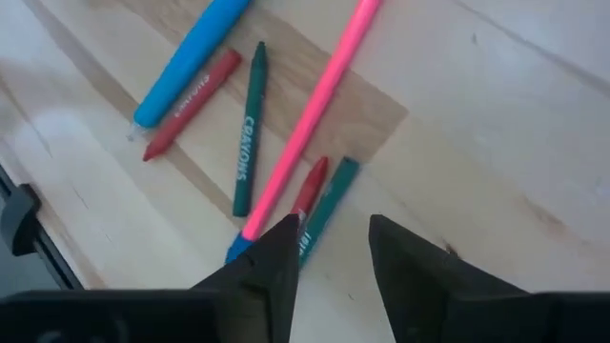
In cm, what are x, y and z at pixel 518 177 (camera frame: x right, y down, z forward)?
(7.9, 0.2, 11.3)

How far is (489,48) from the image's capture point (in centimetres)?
11.5

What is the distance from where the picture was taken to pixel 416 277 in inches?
2.78

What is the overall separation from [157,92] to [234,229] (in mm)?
88

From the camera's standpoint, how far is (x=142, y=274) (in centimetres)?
19.9

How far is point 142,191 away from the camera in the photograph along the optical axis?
0.643 feet

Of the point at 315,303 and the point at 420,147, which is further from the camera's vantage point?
the point at 315,303

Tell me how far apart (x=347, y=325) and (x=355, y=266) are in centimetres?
2.9

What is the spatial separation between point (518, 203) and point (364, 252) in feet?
0.207

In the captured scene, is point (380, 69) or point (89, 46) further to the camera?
point (89, 46)

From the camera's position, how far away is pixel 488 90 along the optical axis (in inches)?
4.57

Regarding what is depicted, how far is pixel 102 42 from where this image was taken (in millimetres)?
207

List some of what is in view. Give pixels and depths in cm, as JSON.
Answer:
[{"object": "pink pencil", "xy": [310, 108], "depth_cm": 14.1}, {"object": "blue pen", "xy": [191, 58], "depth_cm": 16.3}]

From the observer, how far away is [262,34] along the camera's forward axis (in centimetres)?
15.5

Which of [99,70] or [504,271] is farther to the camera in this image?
[99,70]

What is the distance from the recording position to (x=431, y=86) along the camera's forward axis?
12.4cm

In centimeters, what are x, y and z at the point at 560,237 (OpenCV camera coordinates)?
(9.1, 2.3, 10.9)

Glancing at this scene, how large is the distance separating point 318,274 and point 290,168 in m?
0.053
